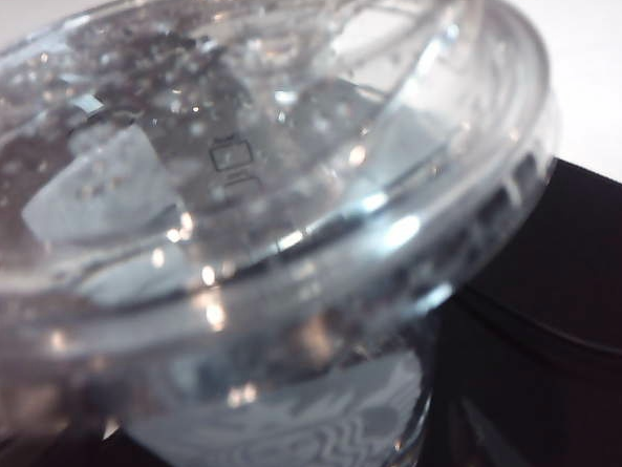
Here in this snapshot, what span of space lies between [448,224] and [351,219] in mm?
37

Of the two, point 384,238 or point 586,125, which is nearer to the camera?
point 384,238

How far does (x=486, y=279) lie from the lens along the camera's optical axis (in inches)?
6.35

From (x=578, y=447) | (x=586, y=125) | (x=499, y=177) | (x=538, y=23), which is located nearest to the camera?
(x=578, y=447)

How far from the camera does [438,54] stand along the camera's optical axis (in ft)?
1.017

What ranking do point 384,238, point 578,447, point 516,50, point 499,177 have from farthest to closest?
point 516,50
point 499,177
point 384,238
point 578,447

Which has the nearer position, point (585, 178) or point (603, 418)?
point (603, 418)

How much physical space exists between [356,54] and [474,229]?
200 millimetres

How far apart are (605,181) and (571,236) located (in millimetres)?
37

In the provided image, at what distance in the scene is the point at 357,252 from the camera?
17.6 cm

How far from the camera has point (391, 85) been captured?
0.948ft

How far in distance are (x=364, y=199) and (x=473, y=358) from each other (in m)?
0.075

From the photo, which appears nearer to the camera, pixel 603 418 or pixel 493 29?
pixel 603 418

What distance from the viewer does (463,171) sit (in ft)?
0.678

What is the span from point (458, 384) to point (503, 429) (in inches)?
0.64

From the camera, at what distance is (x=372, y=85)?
293 millimetres

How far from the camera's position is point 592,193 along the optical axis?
0.599 ft

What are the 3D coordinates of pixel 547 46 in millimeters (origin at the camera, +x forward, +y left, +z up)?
(289, -145, 115)

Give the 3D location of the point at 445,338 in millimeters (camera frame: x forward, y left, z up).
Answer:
(147, -42, -32)

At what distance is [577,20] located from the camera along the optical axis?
309 mm

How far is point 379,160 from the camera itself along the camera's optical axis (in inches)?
8.09

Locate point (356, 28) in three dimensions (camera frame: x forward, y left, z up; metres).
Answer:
(0.368, -0.035, 0.159)

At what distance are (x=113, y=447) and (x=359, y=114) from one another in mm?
172
